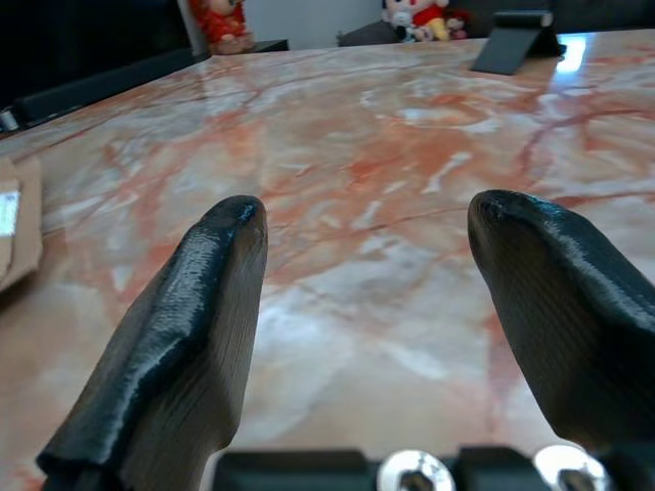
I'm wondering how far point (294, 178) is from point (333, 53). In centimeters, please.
45.5 cm.
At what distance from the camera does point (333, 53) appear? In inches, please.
27.0 in.
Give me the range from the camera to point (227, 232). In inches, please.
2.8 in.
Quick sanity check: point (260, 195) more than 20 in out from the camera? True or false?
False.
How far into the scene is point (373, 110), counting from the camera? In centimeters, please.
41.8 cm.
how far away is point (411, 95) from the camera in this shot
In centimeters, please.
44.3 cm.
